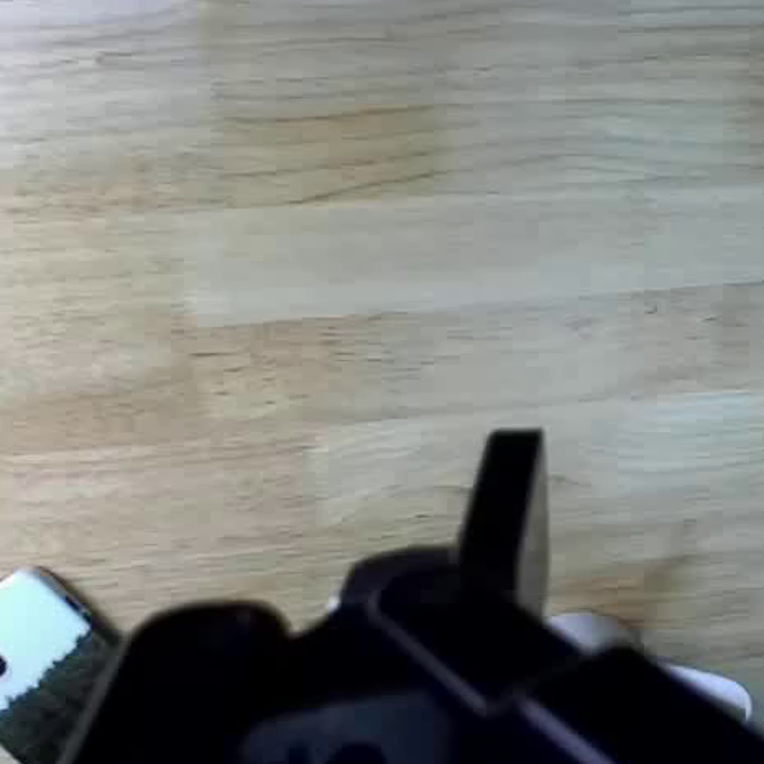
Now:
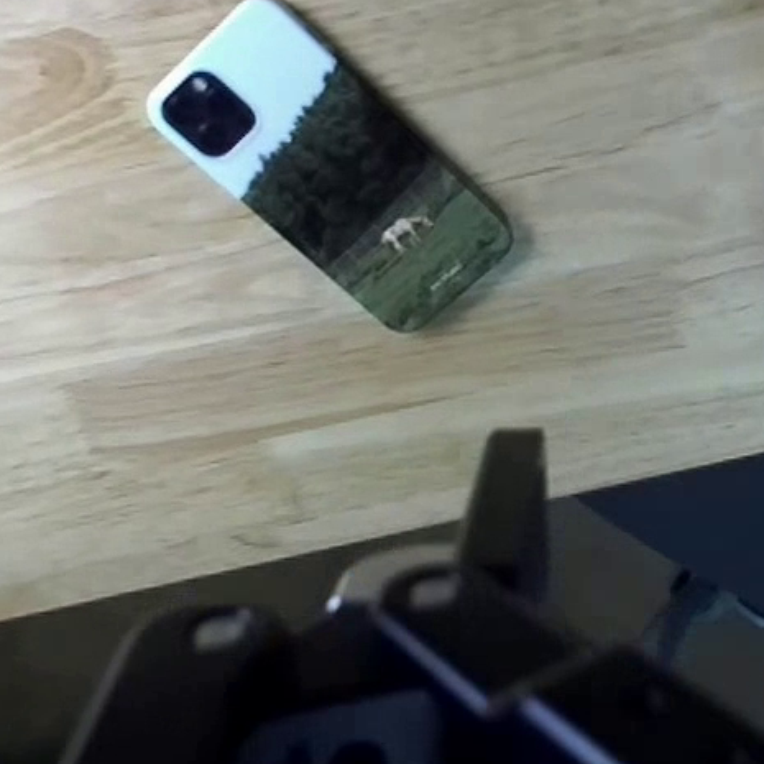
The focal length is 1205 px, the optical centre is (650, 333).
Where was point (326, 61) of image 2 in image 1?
[80, 627]
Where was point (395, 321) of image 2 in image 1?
out of view
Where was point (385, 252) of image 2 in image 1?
out of view
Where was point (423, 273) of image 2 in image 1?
out of view
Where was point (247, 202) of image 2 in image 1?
out of view
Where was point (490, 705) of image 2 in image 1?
on the gripper
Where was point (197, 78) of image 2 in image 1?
out of view
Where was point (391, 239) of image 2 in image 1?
out of view
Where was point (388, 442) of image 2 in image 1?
out of view
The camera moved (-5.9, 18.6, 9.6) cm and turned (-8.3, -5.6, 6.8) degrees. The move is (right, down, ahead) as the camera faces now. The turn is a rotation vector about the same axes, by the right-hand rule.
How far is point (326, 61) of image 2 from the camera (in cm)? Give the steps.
Same point in image 1: (80, 627)
Lens distortion: small
Corrected for the turn = (80, 627) rotated by (8.3, 5.6, -6.8) degrees = (257, 494)
Parallax in y = 494 - 61 = 433 px
Pixels from centre = 494 - 333 = 161 px
Depth = (focal length * move down - pixels from centre * move ahead) / parallax = (1205 * 18.6 - 161 * 9.6) / 433 = (22413 - 1545.6) / 433 = 20867.4 / 433 = 48.2 cm
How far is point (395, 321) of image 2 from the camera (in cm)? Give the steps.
Same point in image 1: out of view, so can't triangulate
Depth ≈ 54.1 cm
